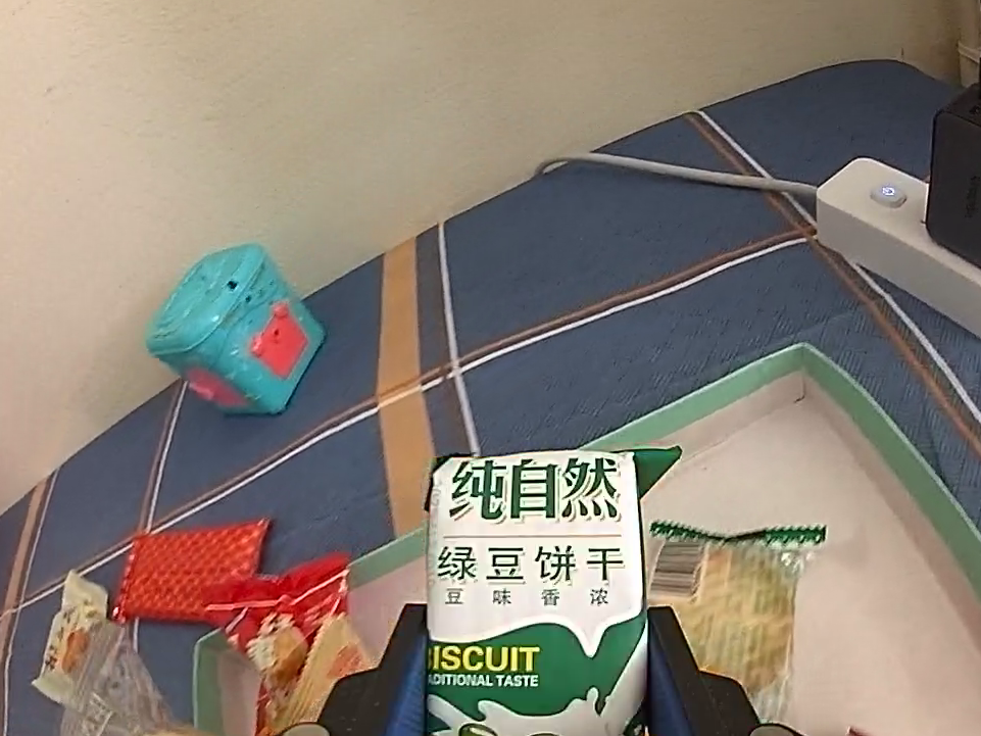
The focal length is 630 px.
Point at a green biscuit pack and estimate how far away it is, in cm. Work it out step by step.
Location: (538, 610)
Opposite edges: (429, 633), (646, 642)
Size in the image = sqrt((646 - 429)^2 + (642 - 633)^2) = 217 px
Physical size: about 3.8 cm
Depth = focal length * physical size / size in the image = 630 * 3.8 / 217 = 11.0 cm
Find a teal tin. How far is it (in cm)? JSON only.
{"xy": [232, 330], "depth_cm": 32.3}
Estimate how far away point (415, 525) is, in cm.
27.5
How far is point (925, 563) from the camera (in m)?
0.182
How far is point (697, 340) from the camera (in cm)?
27.1
